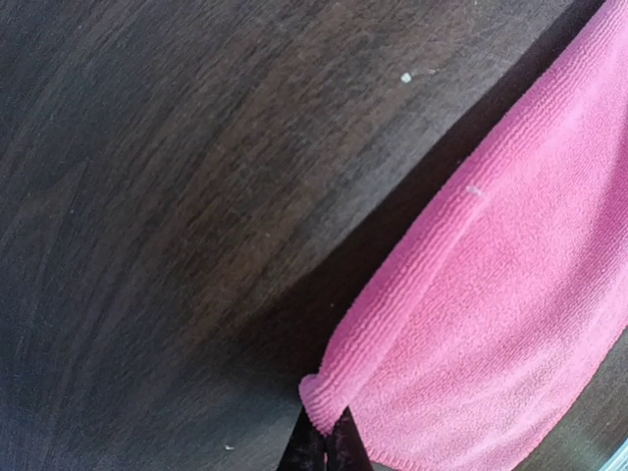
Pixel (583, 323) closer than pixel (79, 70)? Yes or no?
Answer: no
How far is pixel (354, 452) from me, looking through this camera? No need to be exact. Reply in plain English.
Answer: The camera is 0.06 meters from pixel (354, 452).
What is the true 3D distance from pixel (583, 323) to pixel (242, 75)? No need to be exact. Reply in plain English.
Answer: My estimate is 0.15 meters.
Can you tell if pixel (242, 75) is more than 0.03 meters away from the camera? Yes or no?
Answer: yes
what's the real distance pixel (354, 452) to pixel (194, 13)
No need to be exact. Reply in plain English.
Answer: Best guess: 0.11 meters.
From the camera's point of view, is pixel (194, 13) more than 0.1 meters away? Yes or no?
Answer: no
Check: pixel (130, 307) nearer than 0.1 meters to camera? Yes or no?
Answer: yes
